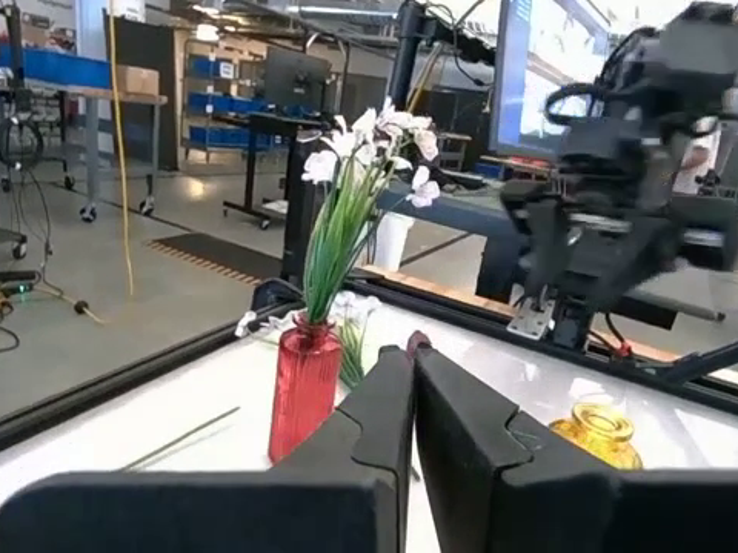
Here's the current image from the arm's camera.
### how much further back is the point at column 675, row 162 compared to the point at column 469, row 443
Close to 327 mm.

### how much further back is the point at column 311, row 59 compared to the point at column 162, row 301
Close to 1412 mm.

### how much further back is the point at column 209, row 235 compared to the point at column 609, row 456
Close to 3462 mm.

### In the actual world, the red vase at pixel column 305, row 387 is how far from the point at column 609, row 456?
I get 233 mm.

